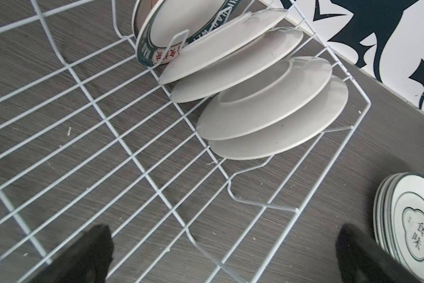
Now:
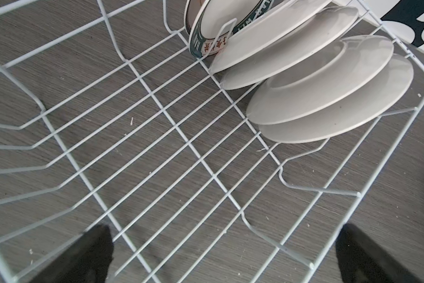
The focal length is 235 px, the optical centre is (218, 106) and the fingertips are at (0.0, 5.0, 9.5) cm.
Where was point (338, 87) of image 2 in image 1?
[284, 105]
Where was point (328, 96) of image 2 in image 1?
[274, 113]
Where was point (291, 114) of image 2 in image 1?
[238, 130]
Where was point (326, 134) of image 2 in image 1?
[269, 152]
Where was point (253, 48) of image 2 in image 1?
[205, 61]
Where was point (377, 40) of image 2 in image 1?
[320, 63]
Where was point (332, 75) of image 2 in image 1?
[279, 92]
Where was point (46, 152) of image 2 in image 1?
out of view
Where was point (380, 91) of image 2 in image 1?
[319, 111]
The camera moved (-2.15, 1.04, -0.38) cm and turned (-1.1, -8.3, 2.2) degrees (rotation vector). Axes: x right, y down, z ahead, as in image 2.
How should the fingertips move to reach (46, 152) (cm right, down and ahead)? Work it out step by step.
Same point in image 1: out of view, so can't triangulate
Estimated depth ≈ 27.3 cm
Right of the camera ≈ -20.2 cm
Down from the camera ≈ 5.0 cm
From the fingertips = (right, down, depth) - fingertips = (-20.2, 5.0, 27.3) - (0.0, 5.0, 9.5) = (-20.2, 0.0, 17.8) cm
Would the fingertips close on that exact spot? no
